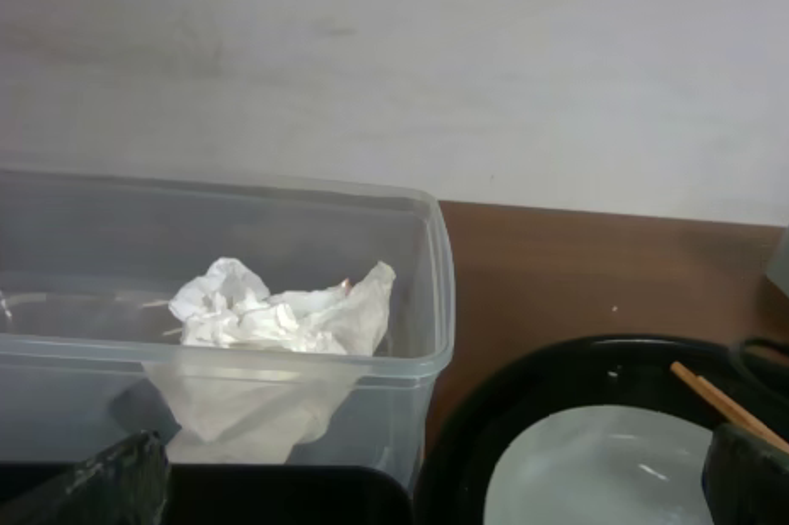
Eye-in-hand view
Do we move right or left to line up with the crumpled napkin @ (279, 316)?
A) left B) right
A) left
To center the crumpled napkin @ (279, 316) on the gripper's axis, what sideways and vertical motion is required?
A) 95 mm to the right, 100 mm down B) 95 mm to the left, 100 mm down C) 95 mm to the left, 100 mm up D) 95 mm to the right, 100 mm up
B) 95 mm to the left, 100 mm down
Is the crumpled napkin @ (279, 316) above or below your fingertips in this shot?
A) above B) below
A) above
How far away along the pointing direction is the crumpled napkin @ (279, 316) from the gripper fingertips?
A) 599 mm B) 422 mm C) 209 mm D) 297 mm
C) 209 mm
